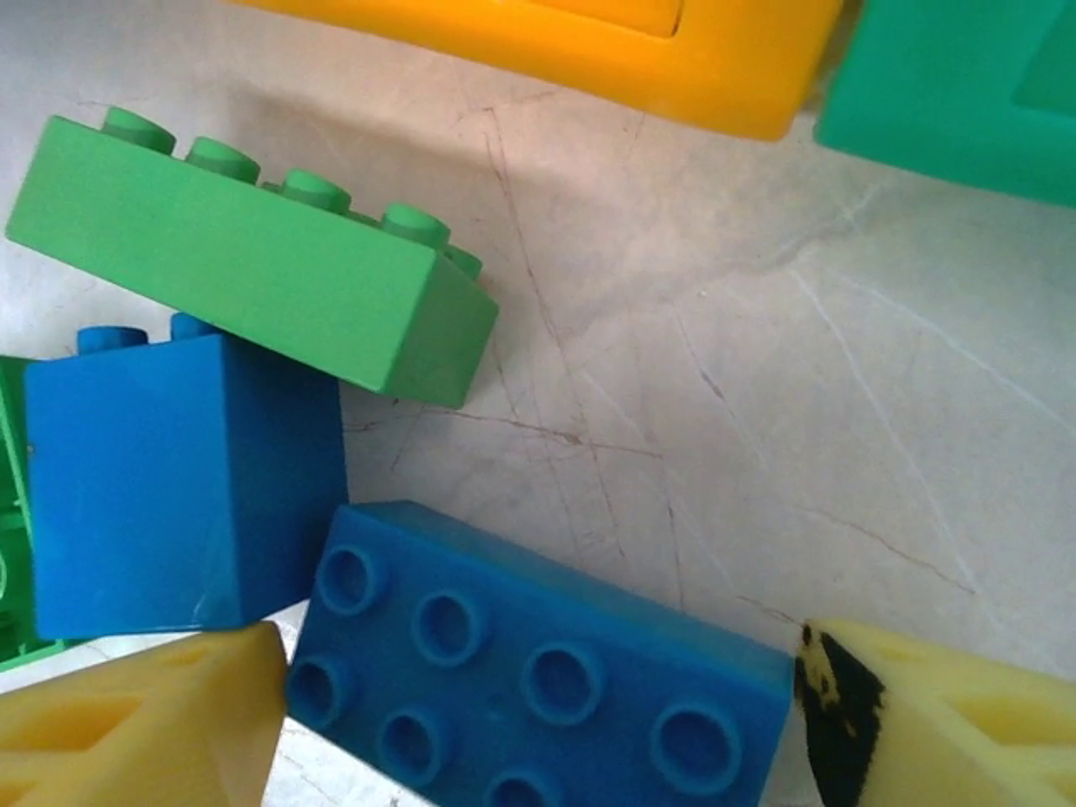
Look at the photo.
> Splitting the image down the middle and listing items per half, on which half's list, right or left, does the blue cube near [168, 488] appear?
Left
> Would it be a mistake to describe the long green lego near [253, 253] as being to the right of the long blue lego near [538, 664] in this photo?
Yes
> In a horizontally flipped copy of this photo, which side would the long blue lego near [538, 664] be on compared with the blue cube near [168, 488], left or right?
Left
